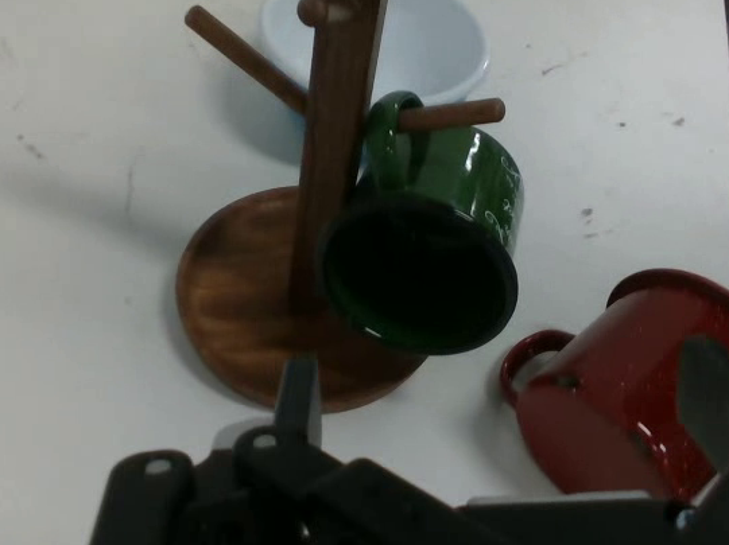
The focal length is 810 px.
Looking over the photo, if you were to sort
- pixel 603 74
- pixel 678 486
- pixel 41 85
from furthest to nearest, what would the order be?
pixel 603 74 > pixel 41 85 > pixel 678 486

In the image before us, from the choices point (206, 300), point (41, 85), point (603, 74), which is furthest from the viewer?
point (603, 74)

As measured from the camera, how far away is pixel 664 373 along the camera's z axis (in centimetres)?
35.6

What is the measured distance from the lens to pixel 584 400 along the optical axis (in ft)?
1.15

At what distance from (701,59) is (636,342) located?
1.243 ft

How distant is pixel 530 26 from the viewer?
0.65 meters

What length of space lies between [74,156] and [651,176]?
37.7cm

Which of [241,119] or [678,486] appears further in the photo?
[241,119]

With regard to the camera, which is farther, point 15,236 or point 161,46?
point 161,46

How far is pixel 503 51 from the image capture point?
2.050ft

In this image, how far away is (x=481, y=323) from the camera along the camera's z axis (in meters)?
0.37

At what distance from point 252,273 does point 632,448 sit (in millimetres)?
212

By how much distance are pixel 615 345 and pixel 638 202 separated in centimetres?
20.2

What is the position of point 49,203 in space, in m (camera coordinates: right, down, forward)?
(-0.177, -0.039, 0.460)

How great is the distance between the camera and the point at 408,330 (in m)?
0.39

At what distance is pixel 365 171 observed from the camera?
0.36 metres

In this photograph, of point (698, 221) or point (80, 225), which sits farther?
point (698, 221)

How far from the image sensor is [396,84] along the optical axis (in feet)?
1.84

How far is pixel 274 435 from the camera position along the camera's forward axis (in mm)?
136

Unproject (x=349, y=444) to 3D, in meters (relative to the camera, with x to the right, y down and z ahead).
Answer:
(-0.007, 0.083, 0.394)

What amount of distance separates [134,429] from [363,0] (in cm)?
22.0

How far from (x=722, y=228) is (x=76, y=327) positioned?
1.337ft

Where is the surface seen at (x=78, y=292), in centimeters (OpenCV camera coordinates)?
(-14.8, 1.1, 42.5)
